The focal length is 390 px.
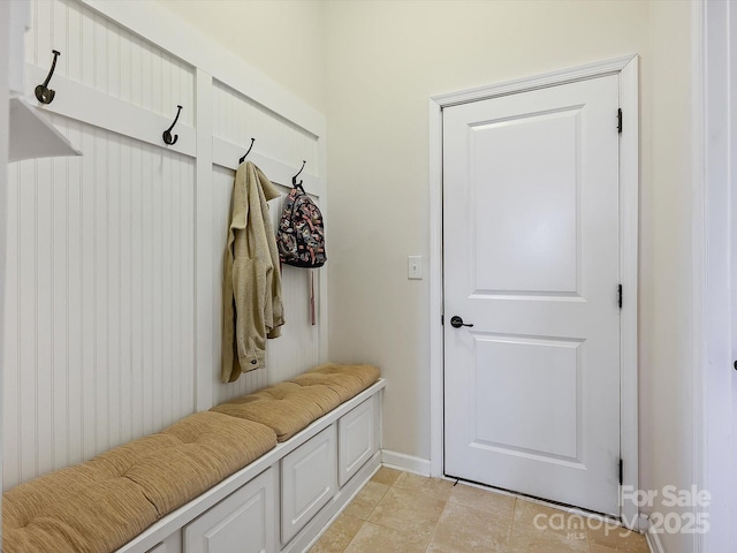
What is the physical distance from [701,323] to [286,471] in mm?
1469

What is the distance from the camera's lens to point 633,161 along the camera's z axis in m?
1.71

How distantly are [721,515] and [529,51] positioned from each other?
197cm

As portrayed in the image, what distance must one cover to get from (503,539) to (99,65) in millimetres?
2332

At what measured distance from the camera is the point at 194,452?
1.21 meters

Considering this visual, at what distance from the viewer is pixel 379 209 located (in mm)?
2273

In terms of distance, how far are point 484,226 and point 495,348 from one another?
2.07 ft

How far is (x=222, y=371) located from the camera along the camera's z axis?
1.66 meters

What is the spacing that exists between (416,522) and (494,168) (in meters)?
1.72

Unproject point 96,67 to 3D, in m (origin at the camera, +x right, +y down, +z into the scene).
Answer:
(-0.88, -0.67, 1.26)

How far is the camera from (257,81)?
1.88m

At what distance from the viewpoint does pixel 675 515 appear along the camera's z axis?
4.43ft

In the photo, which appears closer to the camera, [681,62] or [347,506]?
[681,62]

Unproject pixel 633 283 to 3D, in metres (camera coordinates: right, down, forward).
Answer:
(1.17, 0.03, 1.72)

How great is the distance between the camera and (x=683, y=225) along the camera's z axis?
128 centimetres

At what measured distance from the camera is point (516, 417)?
6.46ft

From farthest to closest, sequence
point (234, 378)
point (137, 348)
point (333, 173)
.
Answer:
1. point (333, 173)
2. point (234, 378)
3. point (137, 348)

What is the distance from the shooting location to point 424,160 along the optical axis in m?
2.14

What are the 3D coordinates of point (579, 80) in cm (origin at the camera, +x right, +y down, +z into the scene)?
(99, -92, 183)

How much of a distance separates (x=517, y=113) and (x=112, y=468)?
217 cm

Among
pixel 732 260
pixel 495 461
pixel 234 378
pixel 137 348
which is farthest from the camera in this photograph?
pixel 495 461

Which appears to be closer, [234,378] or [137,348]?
[137,348]

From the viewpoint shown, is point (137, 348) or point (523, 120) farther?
point (523, 120)
